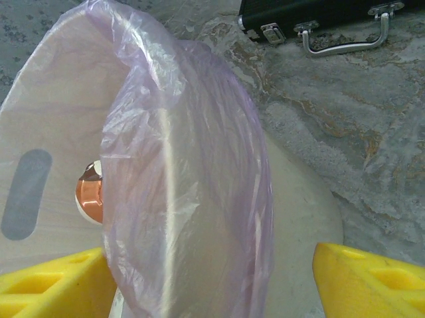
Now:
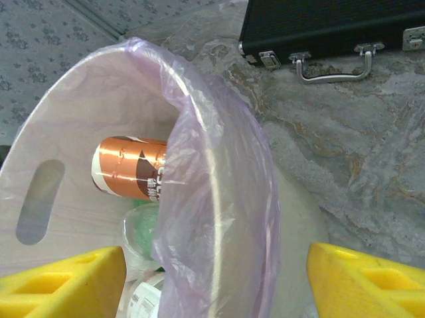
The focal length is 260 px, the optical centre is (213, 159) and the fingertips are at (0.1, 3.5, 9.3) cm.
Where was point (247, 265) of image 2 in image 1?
[222, 266]
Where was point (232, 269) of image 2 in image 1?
[196, 273]
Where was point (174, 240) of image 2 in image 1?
[123, 232]
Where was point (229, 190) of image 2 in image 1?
[192, 164]
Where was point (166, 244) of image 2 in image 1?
[114, 238]
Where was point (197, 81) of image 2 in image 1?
[157, 34]
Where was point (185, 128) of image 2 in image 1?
[132, 85]
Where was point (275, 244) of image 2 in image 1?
[267, 237]
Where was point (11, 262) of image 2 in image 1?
[0, 259]
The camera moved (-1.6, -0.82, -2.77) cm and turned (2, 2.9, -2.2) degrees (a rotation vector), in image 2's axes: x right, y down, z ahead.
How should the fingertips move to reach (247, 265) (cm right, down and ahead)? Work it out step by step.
In image 1: (222, 266)
Lens distortion: small
Corrected for the turn = (222, 266) rotated by (-2, -2.9, 2.2) degrees = (205, 277)
Disparity in x = 205 - 247 = -42 px
Pixels from centre = 205 - 213 = -8 px
Depth = (focal length × move right - pixels from centre × move ahead) / disparity = (260 × (-1.6) - (-8) × (-2.77)) / (-42) = (-416 - 22.16) / (-42) = -438.16 / (-42) = 10.4 cm
Right of the camera = (x - centre x) × depth / focal length = (247 - 213) × 10.4 / 260 = 1.4 cm
Down from the camera = (y - centre y) × depth / focal length = (265 - 159) × 10.4 / 260 = 4.2 cm
Offset = (right, down, depth) - fingertips = (1.4, 4.2, 10.4) - (0.1, 3.5, 9.3) = (1.3, 0.7, 1.1) cm
If I closed now, would that point be between the fingertips? maybe
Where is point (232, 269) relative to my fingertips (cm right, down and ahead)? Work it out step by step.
In image 1: (196, 273)
Lens distortion: small
Corrected for the turn = (196, 273) rotated by (-2, -2.9, 2.2) degrees = (178, 284)
Disparity in x = 178 - 232 = -54 px
Pixels from centre = 178 - 213 = -35 px
Depth = (focal length × move right - pixels from centre × move ahead) / disparity = (260 × (-1.6) - (-35) × (-2.77)) / (-54) = (-416 - 96.95) / (-54) = -512.95 / (-54) = 9.5 cm
Right of the camera = (x - centre x) × depth / focal length = (232 - 213) × 9.5 / 260 = 0.7 cm
Down from the camera = (y - centre y) × depth / focal length = (269 - 159) × 9.5 / 260 = 4.0 cm
Offset = (right, down, depth) - fingertips = (0.7, 4.0, 9.5) - (0.1, 3.5, 9.3) = (0.6, 0.5, 0.2) cm
If I closed now, would that point be between the fingertips? yes
